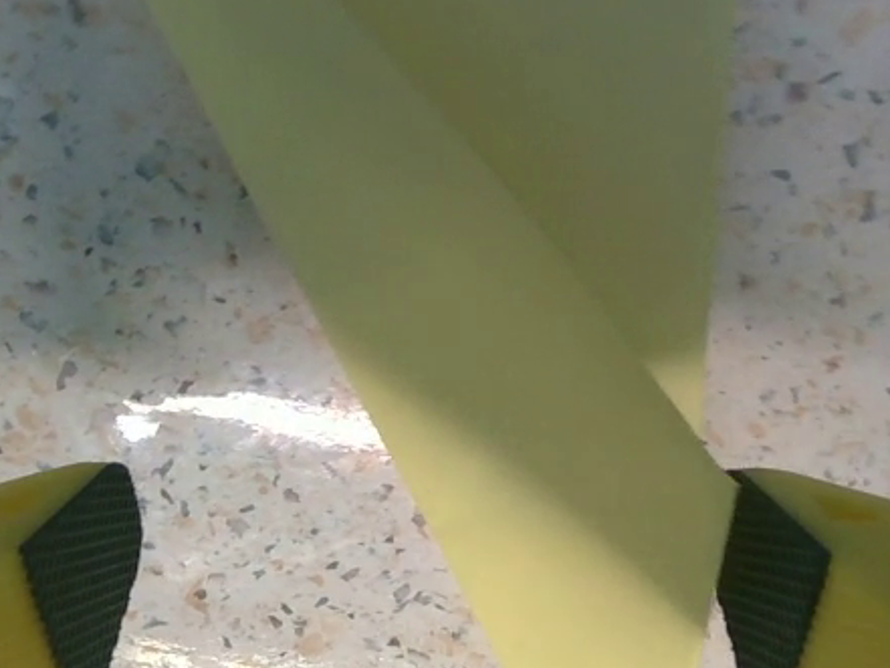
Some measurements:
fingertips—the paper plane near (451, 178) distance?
3.9 cm
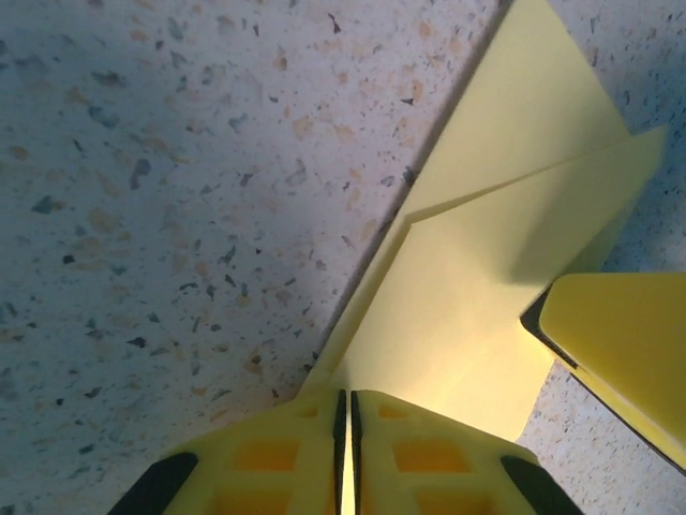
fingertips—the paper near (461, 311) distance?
4.0 cm
